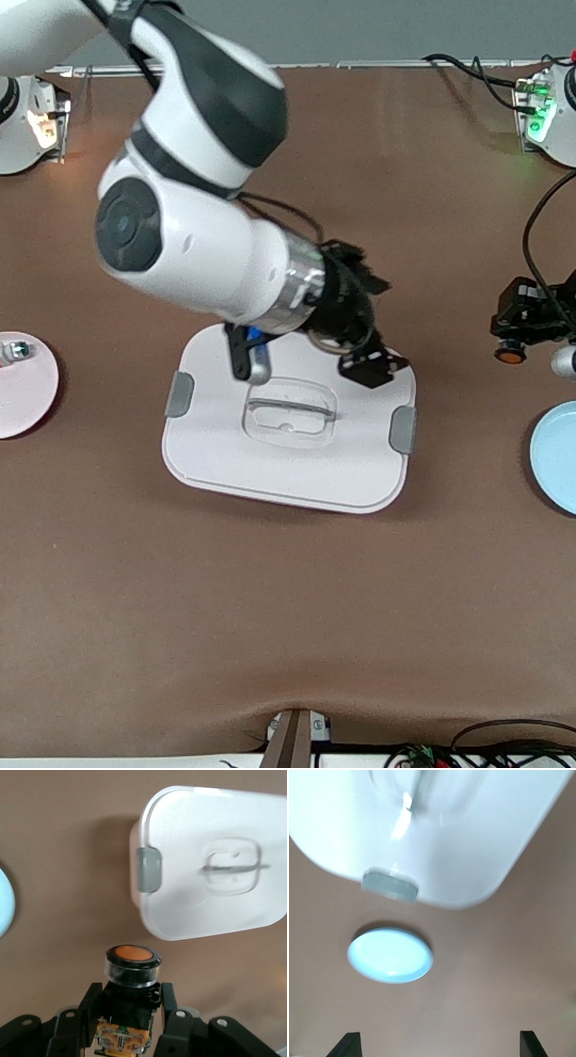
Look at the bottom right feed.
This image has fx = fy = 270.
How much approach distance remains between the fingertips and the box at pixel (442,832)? 0.134 meters along the approach axis.
